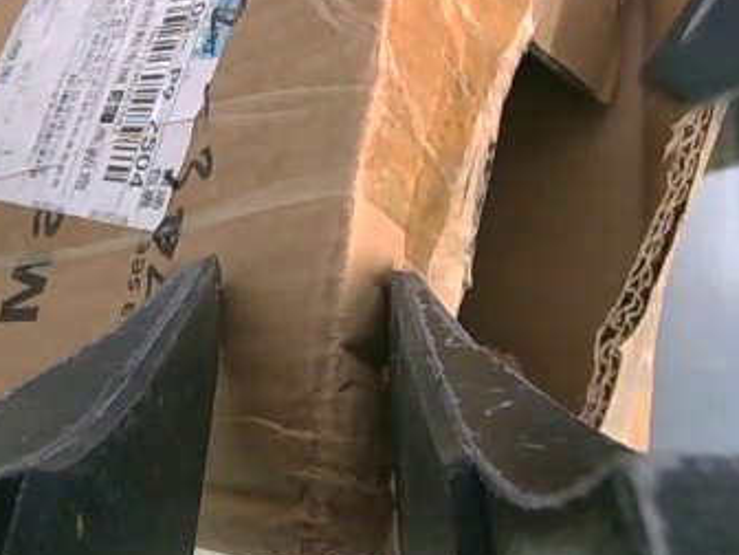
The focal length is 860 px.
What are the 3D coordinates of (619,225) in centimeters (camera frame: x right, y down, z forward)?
(5.4, -1.1, 18.7)

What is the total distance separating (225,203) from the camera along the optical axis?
0.158 m

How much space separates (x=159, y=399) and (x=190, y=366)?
1.9cm

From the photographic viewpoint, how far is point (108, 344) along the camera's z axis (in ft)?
0.346

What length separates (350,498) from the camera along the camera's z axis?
131mm

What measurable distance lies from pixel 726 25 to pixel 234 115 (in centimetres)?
9.9

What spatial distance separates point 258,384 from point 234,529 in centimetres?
2.3

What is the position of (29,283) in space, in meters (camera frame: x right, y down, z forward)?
(-0.082, 0.001, 0.205)

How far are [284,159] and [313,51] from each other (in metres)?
0.021

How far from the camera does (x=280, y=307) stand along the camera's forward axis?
139 mm

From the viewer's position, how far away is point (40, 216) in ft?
0.686

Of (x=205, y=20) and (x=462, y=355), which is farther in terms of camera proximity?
(x=205, y=20)

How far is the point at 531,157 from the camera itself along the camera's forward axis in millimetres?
209

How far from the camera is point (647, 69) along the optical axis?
175 mm

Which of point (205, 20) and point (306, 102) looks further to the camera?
point (205, 20)

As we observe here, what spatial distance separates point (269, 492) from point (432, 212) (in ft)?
0.176

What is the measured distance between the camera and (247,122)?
0.525ft

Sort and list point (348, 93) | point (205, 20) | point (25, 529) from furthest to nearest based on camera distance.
point (205, 20) > point (348, 93) > point (25, 529)

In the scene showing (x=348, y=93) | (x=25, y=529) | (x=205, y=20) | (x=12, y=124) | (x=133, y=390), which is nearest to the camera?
(x=25, y=529)

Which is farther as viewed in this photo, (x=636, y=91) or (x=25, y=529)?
(x=636, y=91)

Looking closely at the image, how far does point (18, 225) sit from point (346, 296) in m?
0.121

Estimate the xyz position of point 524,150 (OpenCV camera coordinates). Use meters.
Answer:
(0.038, -0.031, 0.212)

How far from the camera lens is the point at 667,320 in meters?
0.696
